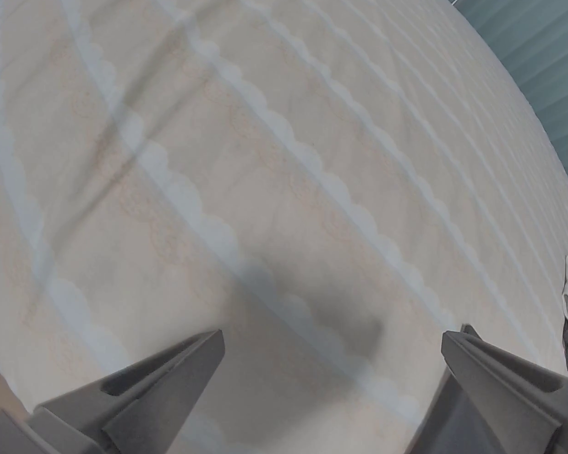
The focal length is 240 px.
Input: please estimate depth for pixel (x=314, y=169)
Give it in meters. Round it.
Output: about 0.15 m
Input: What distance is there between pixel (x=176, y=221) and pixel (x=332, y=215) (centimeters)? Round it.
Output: about 9 cm
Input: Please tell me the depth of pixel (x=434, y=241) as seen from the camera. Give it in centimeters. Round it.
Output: about 17 cm
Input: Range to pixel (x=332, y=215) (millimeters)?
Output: about 149 mm
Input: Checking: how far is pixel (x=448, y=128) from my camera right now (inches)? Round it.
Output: about 9 in
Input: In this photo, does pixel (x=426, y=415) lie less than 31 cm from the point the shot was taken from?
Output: yep
